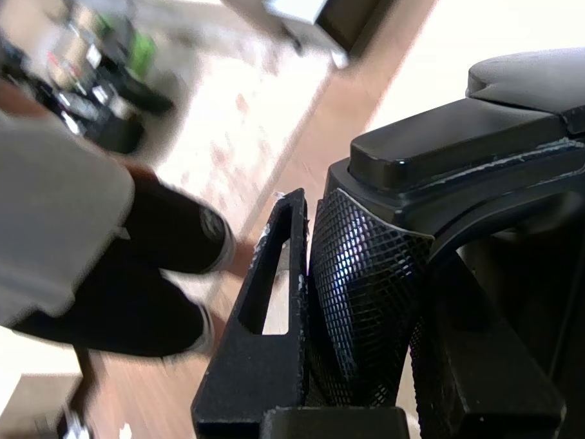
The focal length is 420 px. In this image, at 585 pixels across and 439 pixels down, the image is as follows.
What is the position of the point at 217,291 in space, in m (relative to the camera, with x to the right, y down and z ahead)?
(-0.318, 0.307, 1.803)

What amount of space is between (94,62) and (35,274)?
209.5cm

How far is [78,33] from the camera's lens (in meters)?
2.779

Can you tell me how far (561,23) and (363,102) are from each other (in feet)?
4.221

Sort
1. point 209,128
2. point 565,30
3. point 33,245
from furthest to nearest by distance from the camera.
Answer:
point 209,128
point 33,245
point 565,30

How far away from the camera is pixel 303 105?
1.810 m

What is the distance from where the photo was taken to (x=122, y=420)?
2.114 meters

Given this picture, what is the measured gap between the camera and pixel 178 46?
2.812 metres

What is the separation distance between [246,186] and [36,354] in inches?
57.07

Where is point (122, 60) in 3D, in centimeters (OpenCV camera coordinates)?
(-94.8, -88.5, 238.7)

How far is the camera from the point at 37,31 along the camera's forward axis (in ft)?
10.838

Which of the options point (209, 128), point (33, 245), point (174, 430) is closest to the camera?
point (33, 245)

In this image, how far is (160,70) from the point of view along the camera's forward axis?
291.4cm

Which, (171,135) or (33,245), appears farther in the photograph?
(171,135)

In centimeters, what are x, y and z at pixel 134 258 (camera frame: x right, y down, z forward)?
(-28.5, 7.1, 77.3)

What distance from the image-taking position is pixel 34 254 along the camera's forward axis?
0.625 m

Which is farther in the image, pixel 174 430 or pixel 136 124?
pixel 136 124

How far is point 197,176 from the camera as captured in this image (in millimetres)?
2226

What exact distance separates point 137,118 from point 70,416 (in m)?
1.889

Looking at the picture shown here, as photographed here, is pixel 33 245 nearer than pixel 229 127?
Yes

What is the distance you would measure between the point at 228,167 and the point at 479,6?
176.3 centimetres

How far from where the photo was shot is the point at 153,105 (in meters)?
2.584

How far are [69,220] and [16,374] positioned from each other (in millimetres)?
1955
